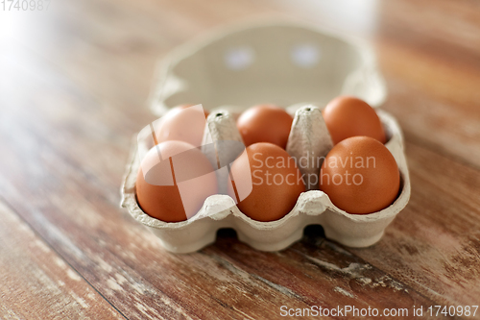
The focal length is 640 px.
(1) What's the actual width across the brown egg at x=360, y=176?
Solution: 0.041 m
(2) What is the depth value of the open carton lid?
Solution: 0.492 m
(3) How long is the open carton lid please?
Solution: 0.163 m
(4) In the actual world, the brown egg at x=360, y=176 is how far from the open carton lid at x=268, y=68?
Solution: 0.191 m
